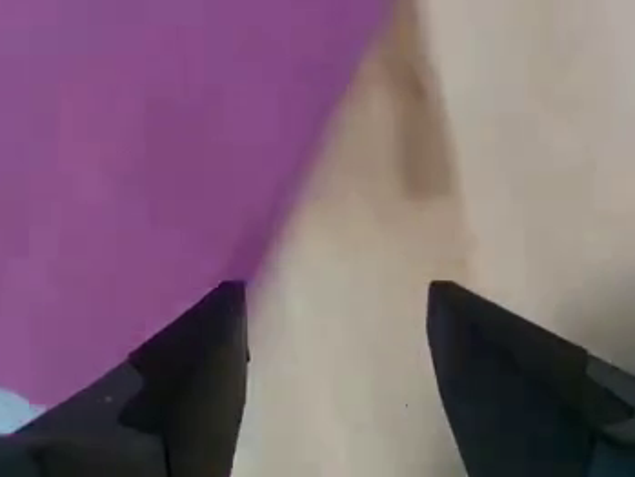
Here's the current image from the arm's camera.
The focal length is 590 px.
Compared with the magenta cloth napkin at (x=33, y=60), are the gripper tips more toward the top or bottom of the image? Bottom
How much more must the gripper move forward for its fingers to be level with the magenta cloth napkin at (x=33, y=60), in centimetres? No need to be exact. 4cm
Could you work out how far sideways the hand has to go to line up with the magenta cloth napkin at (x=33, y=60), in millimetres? Left: 66mm
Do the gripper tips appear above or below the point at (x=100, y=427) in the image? Above
